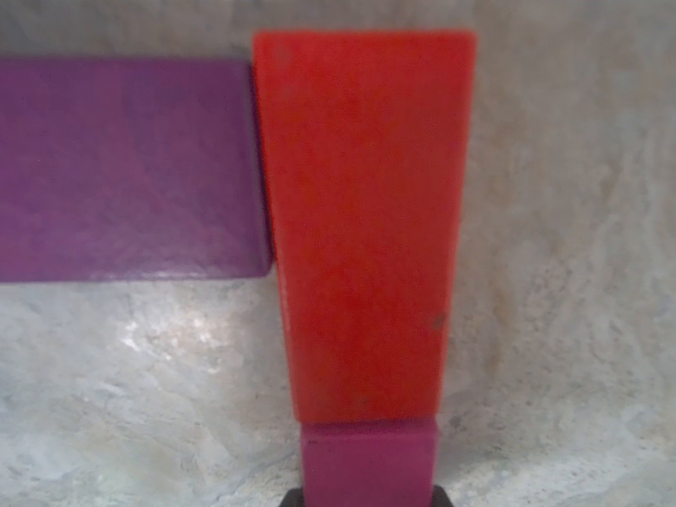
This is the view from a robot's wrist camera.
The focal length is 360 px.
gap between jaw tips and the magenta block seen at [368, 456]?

Looks like 3 centimetres.

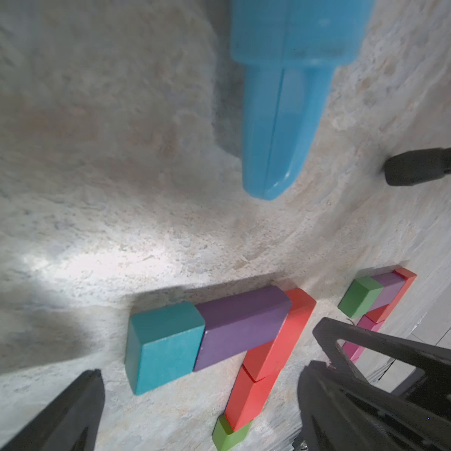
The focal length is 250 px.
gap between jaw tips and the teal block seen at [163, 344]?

Looks like 2 centimetres.

